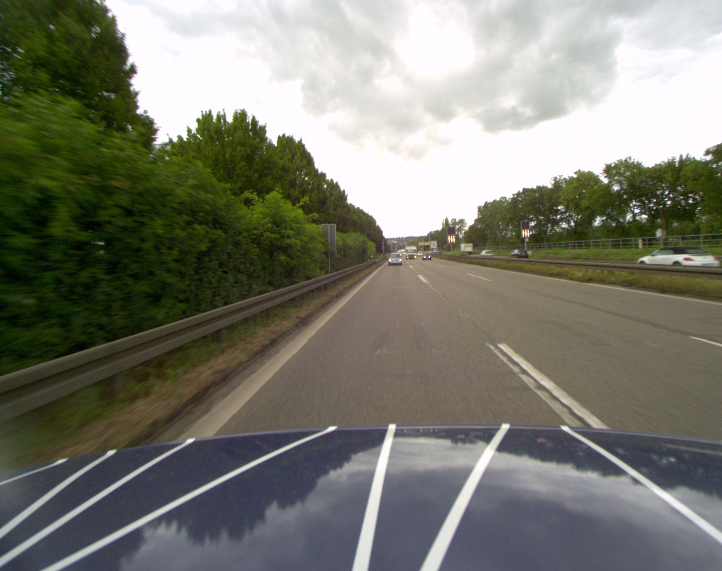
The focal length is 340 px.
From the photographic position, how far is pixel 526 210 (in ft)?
207

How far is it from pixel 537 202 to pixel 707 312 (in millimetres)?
63806

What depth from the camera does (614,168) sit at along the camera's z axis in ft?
124

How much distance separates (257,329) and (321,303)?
362 centimetres

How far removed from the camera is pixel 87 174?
3.96 metres

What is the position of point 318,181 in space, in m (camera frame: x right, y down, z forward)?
(-4.15, -10.56, 33.73)

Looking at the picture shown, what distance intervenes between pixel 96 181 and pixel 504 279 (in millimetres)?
17545

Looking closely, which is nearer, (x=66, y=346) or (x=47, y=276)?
(x=47, y=276)

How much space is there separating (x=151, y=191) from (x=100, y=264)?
114 cm

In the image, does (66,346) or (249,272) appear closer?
(66,346)

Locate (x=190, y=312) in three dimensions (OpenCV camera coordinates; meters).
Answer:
(-2.78, 0.42, 5.92)

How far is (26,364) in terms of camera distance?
328 centimetres

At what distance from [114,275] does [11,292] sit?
1234 millimetres

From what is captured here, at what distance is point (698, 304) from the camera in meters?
8.37

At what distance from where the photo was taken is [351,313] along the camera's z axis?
9.74 metres

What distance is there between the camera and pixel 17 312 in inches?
133

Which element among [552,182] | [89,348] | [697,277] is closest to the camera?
[89,348]

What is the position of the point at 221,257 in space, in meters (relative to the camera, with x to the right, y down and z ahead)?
(-2.61, -0.56, 6.67)

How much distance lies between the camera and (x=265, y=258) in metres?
9.37

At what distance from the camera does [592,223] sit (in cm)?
4833

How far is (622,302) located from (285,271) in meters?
9.89

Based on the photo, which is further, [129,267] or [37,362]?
[129,267]

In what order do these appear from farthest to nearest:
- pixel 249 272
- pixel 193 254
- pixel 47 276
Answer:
pixel 249 272 → pixel 193 254 → pixel 47 276
